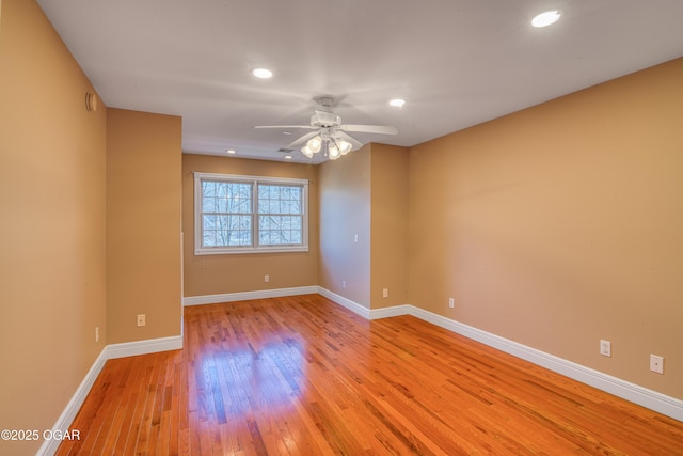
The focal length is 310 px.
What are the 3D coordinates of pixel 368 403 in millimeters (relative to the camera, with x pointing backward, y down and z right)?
(-2451, 1369, 213)

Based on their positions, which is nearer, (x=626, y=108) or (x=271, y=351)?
(x=626, y=108)

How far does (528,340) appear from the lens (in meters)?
3.22

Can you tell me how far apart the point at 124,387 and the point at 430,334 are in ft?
10.7

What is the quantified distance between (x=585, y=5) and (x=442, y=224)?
111 inches

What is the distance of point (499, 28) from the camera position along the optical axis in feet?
6.30

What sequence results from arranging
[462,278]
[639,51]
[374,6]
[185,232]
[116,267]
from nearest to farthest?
[374,6] < [639,51] < [116,267] < [462,278] < [185,232]

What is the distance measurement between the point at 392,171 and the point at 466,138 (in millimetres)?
1184

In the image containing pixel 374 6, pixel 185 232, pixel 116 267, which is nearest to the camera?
pixel 374 6

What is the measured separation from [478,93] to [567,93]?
80 cm

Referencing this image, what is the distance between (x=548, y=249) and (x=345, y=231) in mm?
2991

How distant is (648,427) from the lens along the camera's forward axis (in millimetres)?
2150

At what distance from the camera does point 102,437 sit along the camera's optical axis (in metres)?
2.04

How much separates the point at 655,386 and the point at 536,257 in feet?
4.12

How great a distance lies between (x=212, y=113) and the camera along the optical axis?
3410mm

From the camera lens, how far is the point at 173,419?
7.34 ft

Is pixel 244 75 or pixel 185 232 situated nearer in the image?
pixel 244 75

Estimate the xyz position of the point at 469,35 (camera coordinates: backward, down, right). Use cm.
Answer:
(-199, -122, 81)

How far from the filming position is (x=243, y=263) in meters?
5.73

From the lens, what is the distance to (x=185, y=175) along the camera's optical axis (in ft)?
17.4

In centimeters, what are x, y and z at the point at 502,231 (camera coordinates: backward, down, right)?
(-349, 4, 179)

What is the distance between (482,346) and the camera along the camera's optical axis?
3.60 metres
